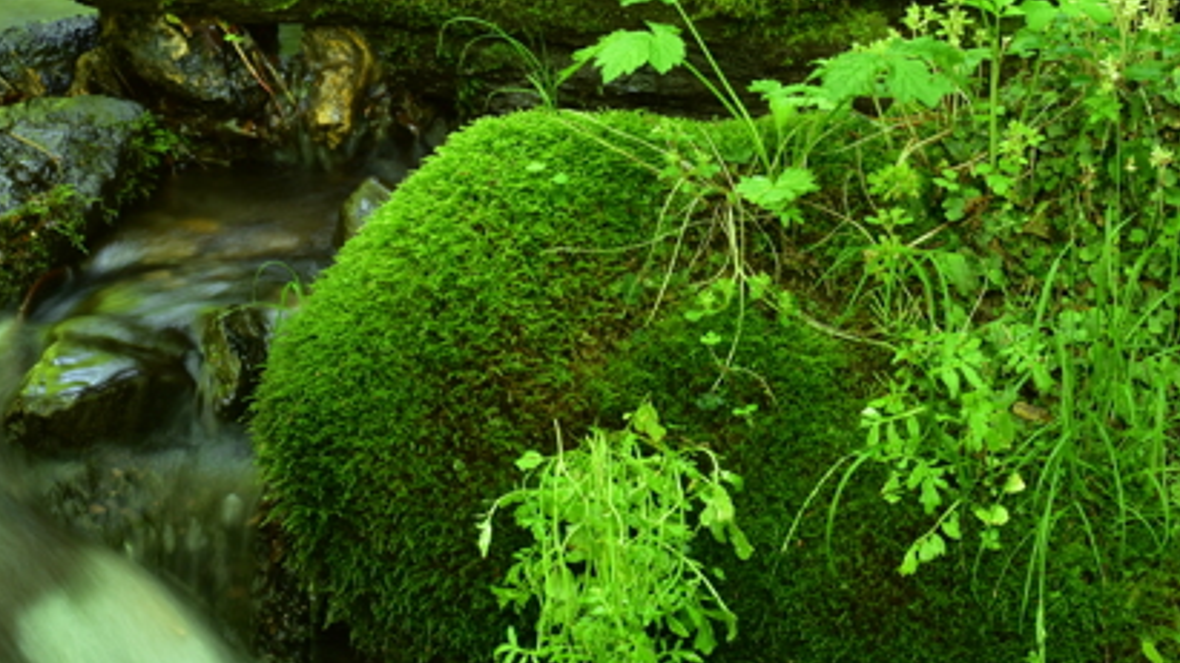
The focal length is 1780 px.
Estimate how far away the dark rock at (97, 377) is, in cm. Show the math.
Opposite edges: (4, 415), (189, 380)
True size ≈ 40.2 cm
Size in the image = √((189 − 4)² + (415 − 380)²) = 188 px
Distance from the camera = focal length × true size / size in the image = 1780 × 40.2 / 188 = 380.6 cm
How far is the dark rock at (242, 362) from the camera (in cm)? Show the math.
Opposite edges: (247, 303), (218, 420)
True size ≈ 25.8 cm
Size in the image = √((247 − 218)² + (420 − 303)²) = 121 px
Distance from the camera = focal length × true size / size in the image = 1780 × 25.8 / 121 = 379.5 cm
